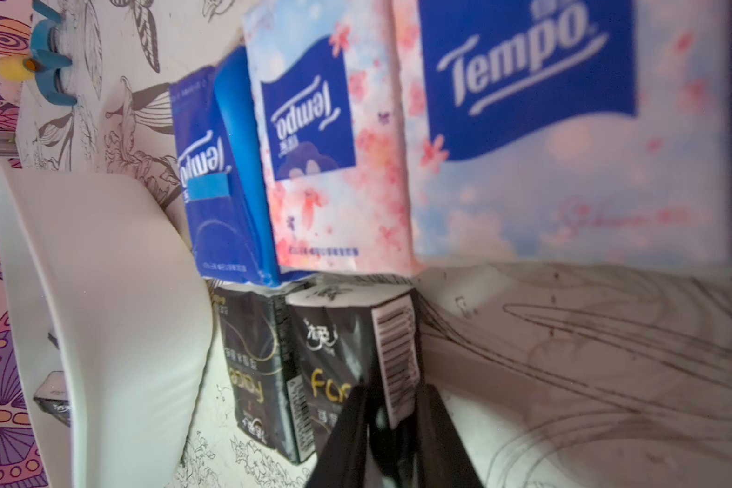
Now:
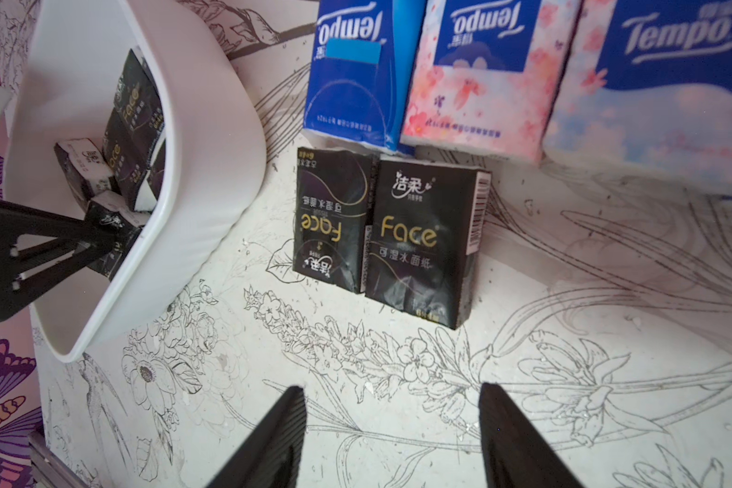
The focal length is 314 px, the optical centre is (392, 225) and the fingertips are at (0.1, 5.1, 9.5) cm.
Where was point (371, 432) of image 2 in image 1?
out of view
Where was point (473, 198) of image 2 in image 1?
[378, 346]
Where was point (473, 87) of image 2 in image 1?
[314, 199]
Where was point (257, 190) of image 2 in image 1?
[211, 332]
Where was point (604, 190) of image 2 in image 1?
[546, 267]
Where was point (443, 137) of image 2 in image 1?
[307, 265]
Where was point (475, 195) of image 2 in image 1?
[379, 342]
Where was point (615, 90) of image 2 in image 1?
[464, 159]
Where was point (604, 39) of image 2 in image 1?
[425, 94]
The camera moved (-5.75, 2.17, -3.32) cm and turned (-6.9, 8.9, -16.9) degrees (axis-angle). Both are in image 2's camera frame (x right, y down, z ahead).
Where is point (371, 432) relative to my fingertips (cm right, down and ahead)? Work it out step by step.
Match in image 1: out of view, so can't triangulate
Depth ≈ 18.2 cm
Right of the camera ≈ -1.2 cm
Down from the camera ≈ 11.2 cm
From the fingertips = (right, down, depth) - fingertips = (-1.2, 11.2, 18.2) - (0.1, 5.1, 9.5) = (-1.3, 6.1, 8.7) cm
Between the fingers? no
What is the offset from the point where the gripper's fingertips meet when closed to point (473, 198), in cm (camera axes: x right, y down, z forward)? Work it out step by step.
Match in image 1: (378, 346)
Lens distortion: small
With the camera's turn undone = (378, 346) rotated by (6.9, -8.9, 16.9) degrees = (301, 291)
Shift in x = 301 - 473 = -172 px
Pixels from centre = 301 - 392 = -91 px
Depth = (focal length × move right - pixels from centre × move ahead) / shift = (314 × (-5.75) - (-91) × (-3.32)) / (-172) = (-1805.5 - 302.12) / (-172) = -2107.62 / (-172) = 12.3 cm
Right of the camera = (x - centre x) × depth / focal length = (473 - 392) × 12.3 / 314 = 3.2 cm
Down from the camera = (y - centre y) × depth / focal length = (198 - 225) × 12.3 / 314 = -1.1 cm
From the fingertips = (right, down, depth) - fingertips = (3.2, -1.1, 12.3) - (0.1, 5.1, 9.5) = (3.1, -6.2, 2.8) cm
Between the fingers? no
